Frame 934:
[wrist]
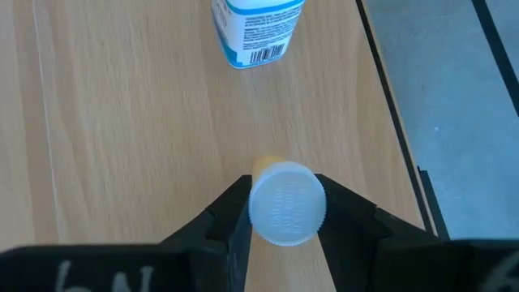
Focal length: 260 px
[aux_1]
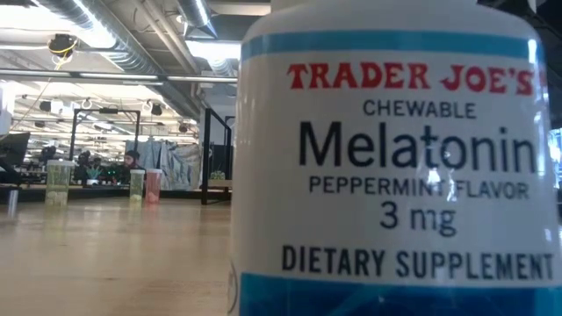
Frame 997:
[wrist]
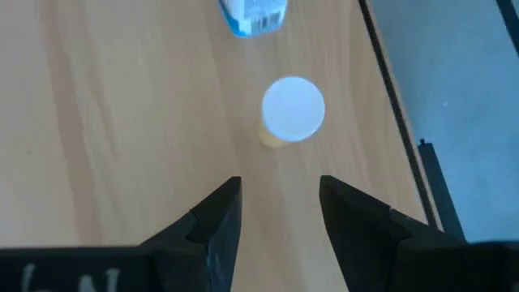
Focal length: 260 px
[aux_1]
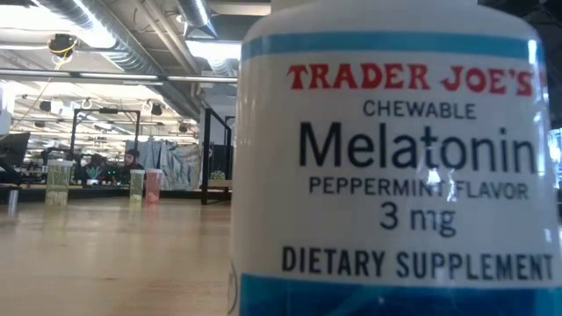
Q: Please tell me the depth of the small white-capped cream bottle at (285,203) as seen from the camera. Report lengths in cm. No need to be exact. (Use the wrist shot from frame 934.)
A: 8 centimeters
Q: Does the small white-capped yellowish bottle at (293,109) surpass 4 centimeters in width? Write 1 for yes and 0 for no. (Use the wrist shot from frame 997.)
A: 0
